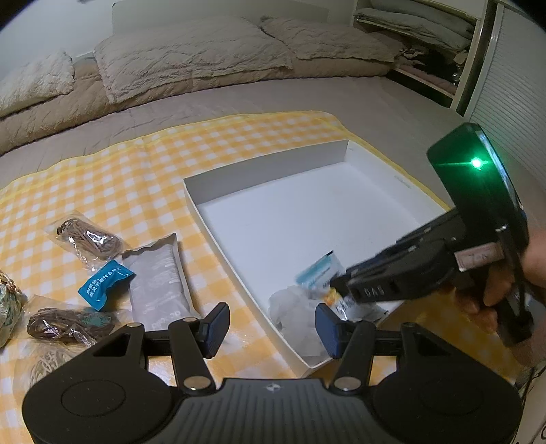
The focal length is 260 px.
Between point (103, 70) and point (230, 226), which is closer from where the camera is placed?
point (230, 226)

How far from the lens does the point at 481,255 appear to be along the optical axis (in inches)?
3.93

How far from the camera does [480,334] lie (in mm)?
247

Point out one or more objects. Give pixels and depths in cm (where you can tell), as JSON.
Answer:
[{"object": "white shallow box", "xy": [266, 164], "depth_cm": 36.5}, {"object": "grey pouch", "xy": [157, 277], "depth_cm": 24.4}, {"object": "patterned pouch", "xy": [9, 307]}, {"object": "yellow checked cloth", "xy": [137, 171], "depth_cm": 38.9}, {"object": "white crumpled soft wad", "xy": [293, 307], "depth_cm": 23.0}, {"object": "small blue packet", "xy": [102, 283], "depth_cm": 23.1}]

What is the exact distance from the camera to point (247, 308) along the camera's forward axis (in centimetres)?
25.3

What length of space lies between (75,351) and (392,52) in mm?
1739

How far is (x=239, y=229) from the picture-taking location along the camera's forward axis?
1.050 ft

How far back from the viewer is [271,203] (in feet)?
1.17

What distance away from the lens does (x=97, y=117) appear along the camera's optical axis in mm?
556

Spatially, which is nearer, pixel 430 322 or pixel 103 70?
pixel 430 322

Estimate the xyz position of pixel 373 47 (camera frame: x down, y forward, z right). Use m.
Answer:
(-1.085, 0.963, 0.547)

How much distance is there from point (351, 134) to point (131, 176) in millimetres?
499

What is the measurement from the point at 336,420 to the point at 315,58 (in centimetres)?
119.6

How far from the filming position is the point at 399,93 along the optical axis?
954 mm

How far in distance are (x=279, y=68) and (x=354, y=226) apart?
81.1cm

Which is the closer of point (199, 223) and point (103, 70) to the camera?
point (199, 223)

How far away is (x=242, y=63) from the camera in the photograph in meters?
0.73

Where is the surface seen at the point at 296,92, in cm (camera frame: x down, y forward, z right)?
(-53.3, 74.3, 8.4)
